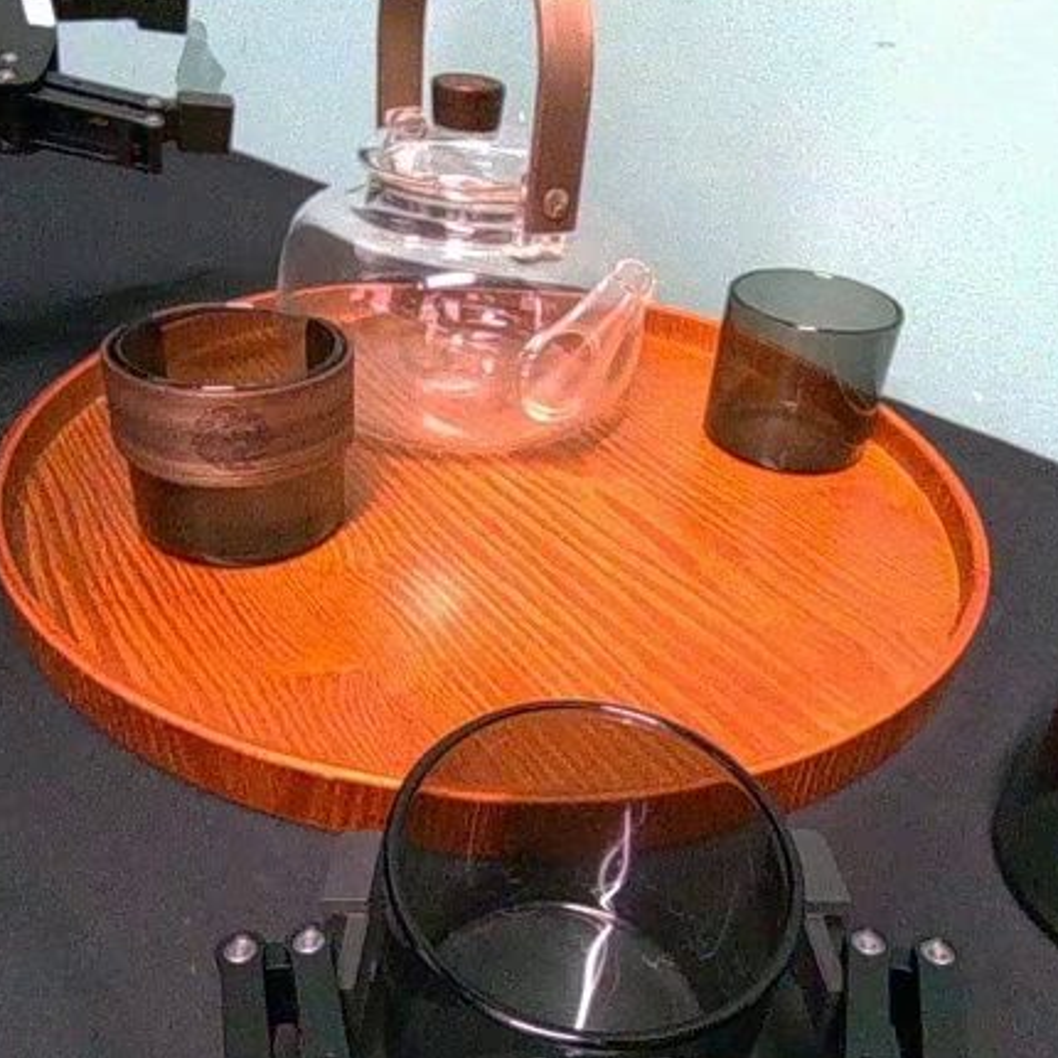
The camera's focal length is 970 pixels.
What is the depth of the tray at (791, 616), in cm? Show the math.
True size ~ 29.1 cm
Opposite edges: (4, 590), (984, 547)
Size in the image = sqrt((984 - 4)**2 + (590 - 547)**2) = 981 px
Depth = focal length * true size / size in the image = 970 * 29.1 / 981 = 28.8 cm
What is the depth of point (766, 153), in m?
0.467
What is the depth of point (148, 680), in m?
0.252
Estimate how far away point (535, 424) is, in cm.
35.0
